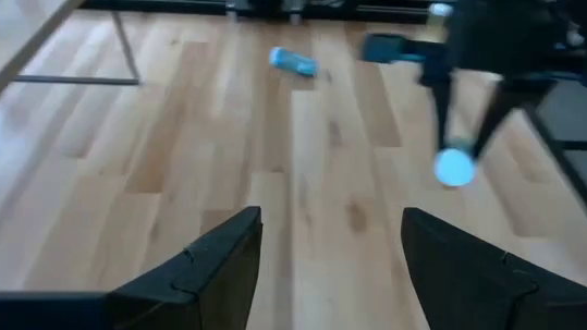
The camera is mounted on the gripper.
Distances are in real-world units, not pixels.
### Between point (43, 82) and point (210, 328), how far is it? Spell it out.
Fifty-three centimetres

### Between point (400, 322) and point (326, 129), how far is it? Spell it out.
Twenty-three centimetres

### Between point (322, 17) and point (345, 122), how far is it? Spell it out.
Twenty-seven centimetres

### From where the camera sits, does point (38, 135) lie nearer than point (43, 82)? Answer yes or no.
Yes

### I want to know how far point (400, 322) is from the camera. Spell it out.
Twenty-nine centimetres

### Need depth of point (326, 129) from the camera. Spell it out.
Forty-three centimetres

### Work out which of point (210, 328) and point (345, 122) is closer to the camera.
Point (210, 328)

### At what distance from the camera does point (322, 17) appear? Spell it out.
Sixty-one centimetres

